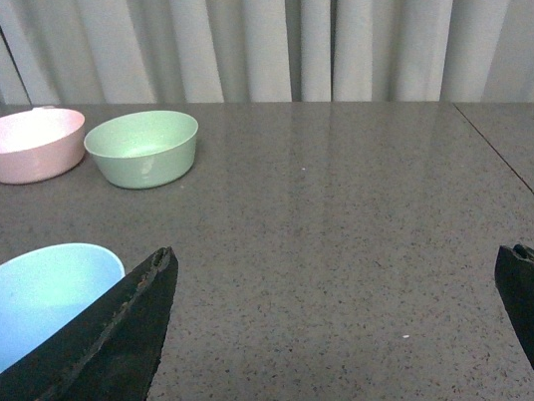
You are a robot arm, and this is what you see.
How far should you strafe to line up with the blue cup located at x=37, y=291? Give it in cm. 15.0 cm to the left.
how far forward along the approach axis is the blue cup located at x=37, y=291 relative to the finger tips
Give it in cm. About 7.7 cm.
